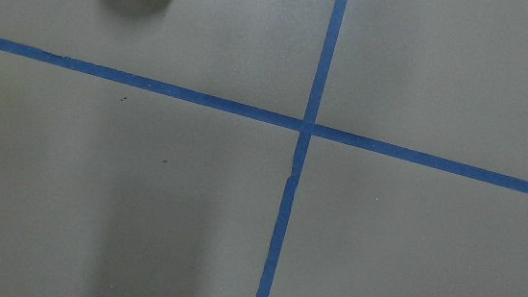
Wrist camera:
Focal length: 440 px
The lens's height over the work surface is 38.0 cm.
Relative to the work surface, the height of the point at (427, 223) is 0.0 cm.
